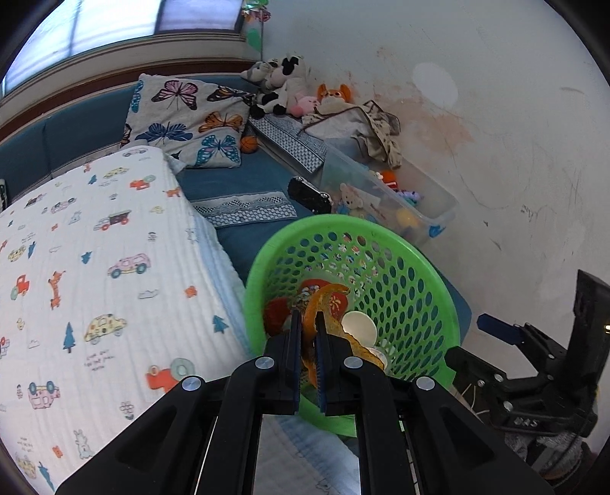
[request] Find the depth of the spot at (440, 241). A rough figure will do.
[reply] 78 cm
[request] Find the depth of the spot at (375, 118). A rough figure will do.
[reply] 75 cm
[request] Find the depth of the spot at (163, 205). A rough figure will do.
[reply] 26 cm
